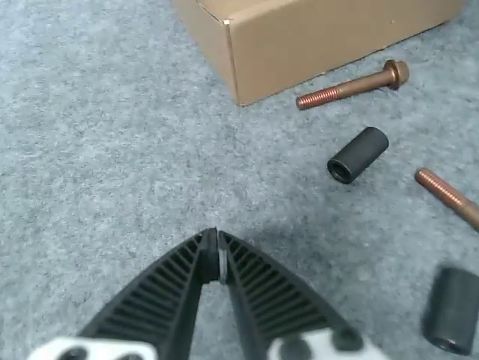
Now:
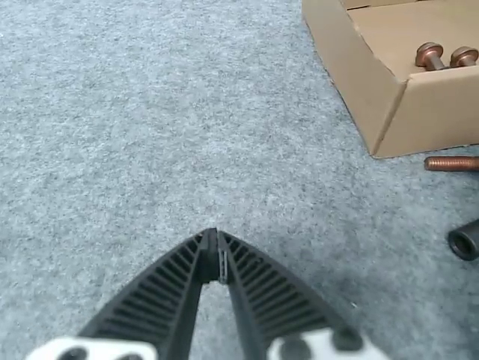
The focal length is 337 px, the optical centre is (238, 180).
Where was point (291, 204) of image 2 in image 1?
[178, 184]
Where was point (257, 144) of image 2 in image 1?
[134, 135]
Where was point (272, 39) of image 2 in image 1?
[130, 22]
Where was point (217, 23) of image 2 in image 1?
[69, 21]
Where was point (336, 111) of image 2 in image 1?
[206, 78]
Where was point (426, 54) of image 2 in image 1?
out of view
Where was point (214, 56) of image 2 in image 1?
[72, 57]
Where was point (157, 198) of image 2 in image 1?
[40, 223]
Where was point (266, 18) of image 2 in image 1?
[119, 2]
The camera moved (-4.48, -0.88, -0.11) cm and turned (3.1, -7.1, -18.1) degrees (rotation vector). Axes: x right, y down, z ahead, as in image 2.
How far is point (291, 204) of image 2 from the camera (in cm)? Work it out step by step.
In image 1: (178, 184)
Lens distortion: small
Corrected for the turn = (178, 184) rotated by (-3.1, 7.1, 18.1) degrees = (219, 190)
Disparity in x = 219 - 291 = -72 px
Pixels from centre = 219 - 238 = -19 px
Depth = (focal length * move right - pixels from centre * move ahead) / disparity = (337 * (-4.48) - (-19) * (-0.11)) / (-72) = (-1509.76 - 2.09) / (-72) = -1511.85 / (-72) = 21.0 cm
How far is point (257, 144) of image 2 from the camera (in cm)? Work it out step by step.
In image 1: (134, 135)
Lens distortion: small
Corrected for the turn = (134, 135) rotated by (-3.1, 7.1, 18.1) degrees = (194, 132)
Disparity in x = 194 - 257 = -63 px
Pixels from centre = 194 - 238 = -44 px
Depth = (focal length * move right - pixels from centre * move ahead) / disparity = (337 * (-4.48) - (-44) * (-0.11)) / (-63) = (-1509.76 - 4.84) / (-63) = -1514.6 / (-63) = 24.0 cm
